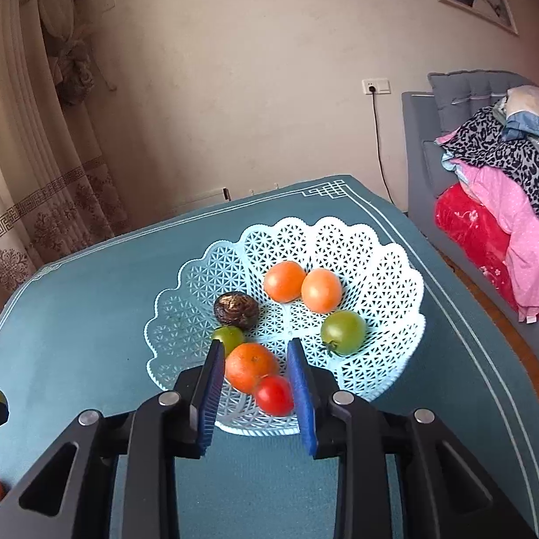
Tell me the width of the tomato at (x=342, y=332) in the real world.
0.033 meters.
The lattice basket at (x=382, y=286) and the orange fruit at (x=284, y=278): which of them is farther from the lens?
The orange fruit.
